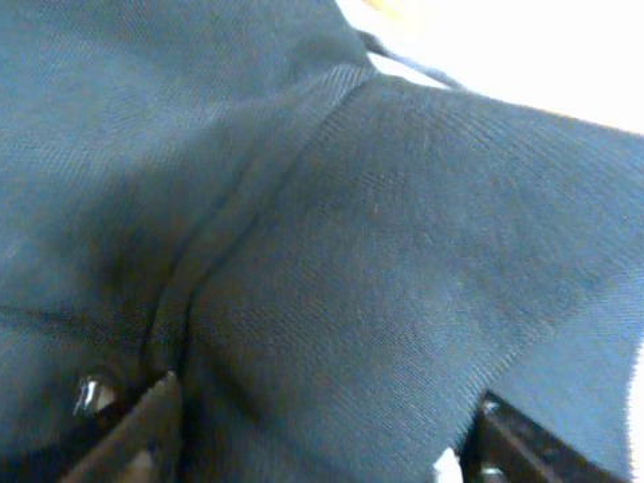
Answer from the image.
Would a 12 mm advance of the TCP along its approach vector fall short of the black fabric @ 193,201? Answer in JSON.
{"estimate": true}
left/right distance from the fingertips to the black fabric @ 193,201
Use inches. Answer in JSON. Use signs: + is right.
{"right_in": -1.1}
